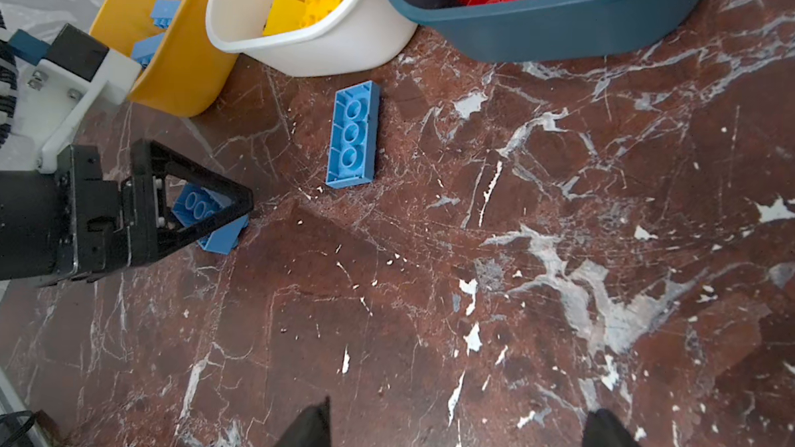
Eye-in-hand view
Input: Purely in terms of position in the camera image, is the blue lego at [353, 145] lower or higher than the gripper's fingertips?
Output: higher
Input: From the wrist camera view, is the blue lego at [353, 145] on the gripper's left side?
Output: yes
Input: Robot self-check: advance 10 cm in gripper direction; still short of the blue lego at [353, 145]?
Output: yes
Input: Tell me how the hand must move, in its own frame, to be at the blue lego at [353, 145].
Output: left: 6.0 cm, down: 3.1 cm, forward: 21.0 cm
